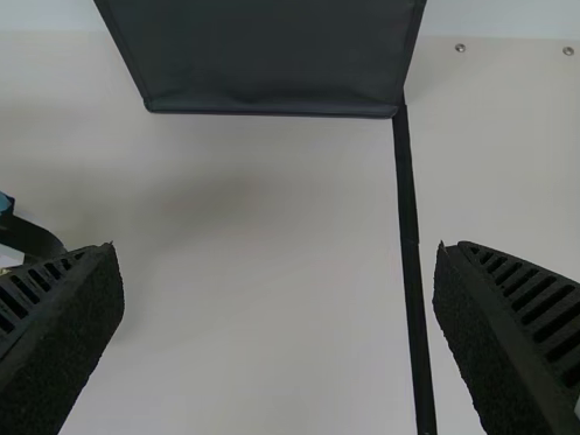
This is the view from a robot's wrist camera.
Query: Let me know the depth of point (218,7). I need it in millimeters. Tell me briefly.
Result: 418 millimetres or so.
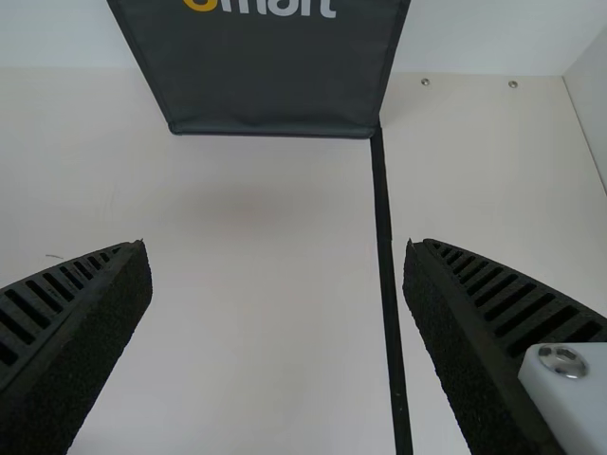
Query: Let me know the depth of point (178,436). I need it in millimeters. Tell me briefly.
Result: 376 millimetres or so.
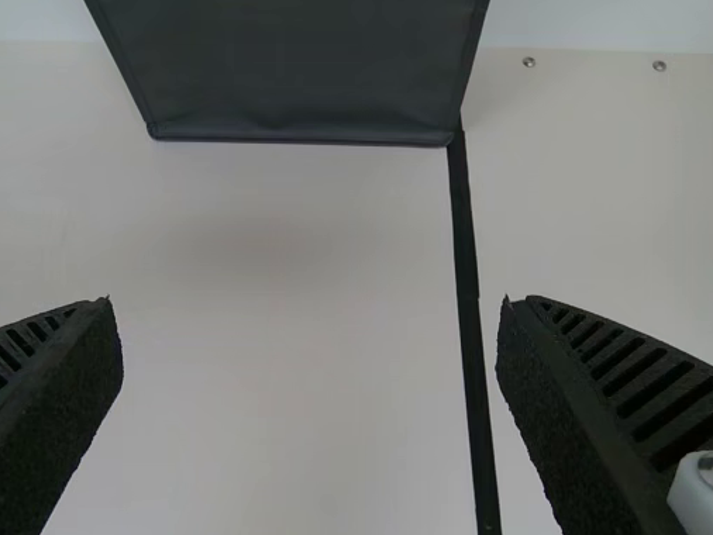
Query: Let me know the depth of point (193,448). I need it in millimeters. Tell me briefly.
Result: 411 millimetres or so.
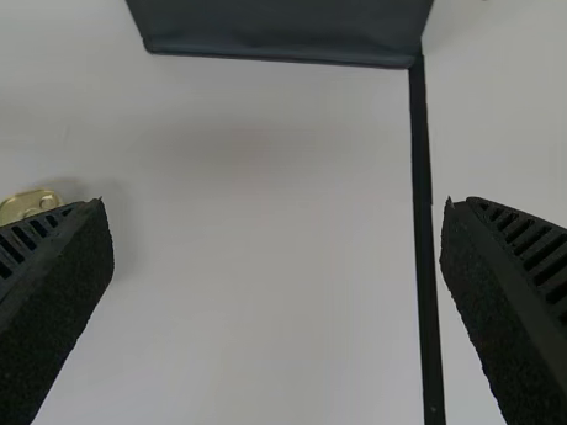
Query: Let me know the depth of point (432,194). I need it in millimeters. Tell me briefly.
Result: 465 millimetres or so.
